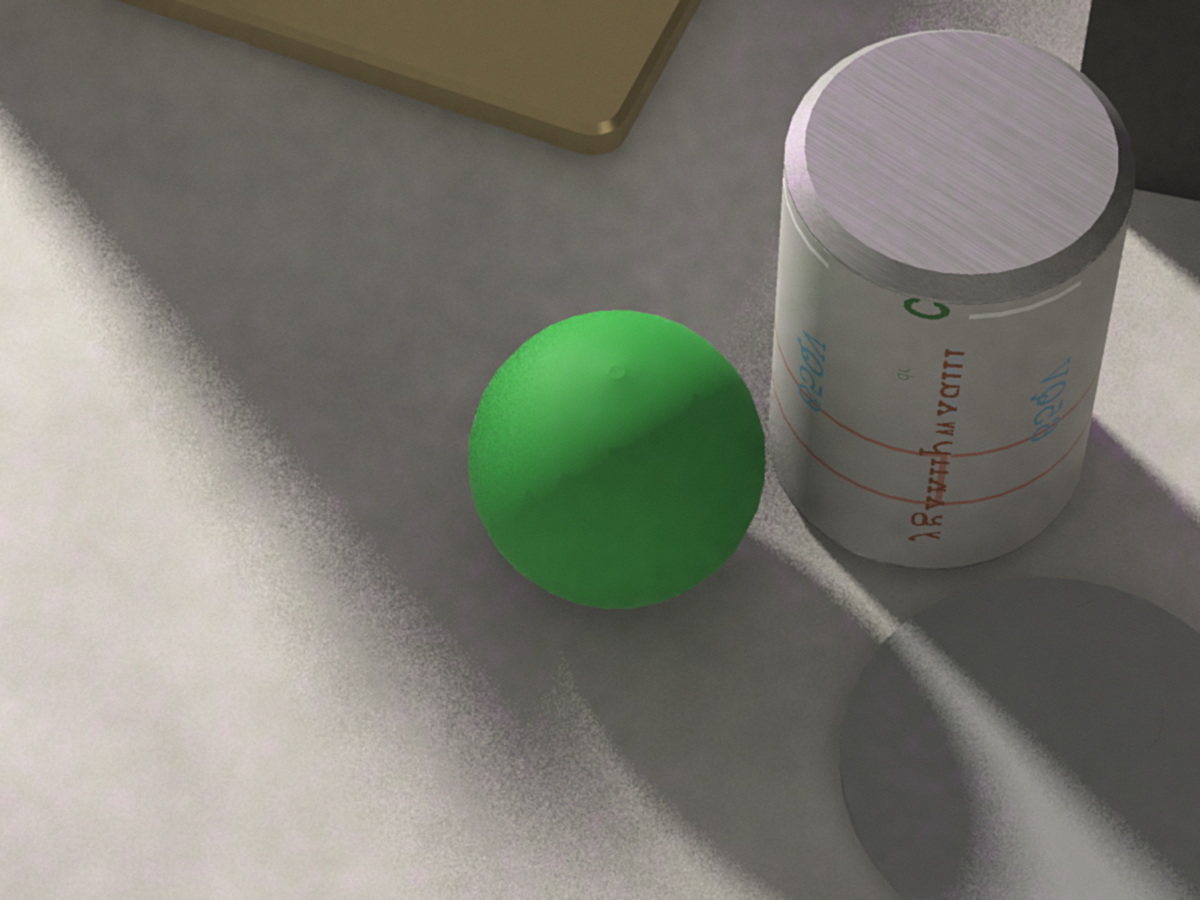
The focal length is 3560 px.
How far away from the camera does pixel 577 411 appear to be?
0.766 m

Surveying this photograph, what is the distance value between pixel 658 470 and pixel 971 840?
0.348 feet

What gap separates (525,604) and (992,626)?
0.106m

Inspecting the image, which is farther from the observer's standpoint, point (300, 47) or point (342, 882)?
point (300, 47)

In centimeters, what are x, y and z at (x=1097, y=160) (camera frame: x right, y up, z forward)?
(10.4, 6.1, 74.6)

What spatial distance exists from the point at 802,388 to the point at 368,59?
172mm

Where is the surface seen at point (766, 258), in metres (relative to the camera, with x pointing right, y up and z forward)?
(0.041, 0.047, 0.871)

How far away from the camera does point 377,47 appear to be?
2.934ft

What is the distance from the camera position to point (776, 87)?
35.51 inches

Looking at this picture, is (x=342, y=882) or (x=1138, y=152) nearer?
(x=342, y=882)

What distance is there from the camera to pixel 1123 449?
2.750 ft

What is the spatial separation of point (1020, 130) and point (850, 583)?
0.401 feet

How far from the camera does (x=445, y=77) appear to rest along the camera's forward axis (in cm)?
88.9

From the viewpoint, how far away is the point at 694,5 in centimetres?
91.1

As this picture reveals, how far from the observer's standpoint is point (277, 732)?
0.796m

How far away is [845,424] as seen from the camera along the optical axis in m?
0.780
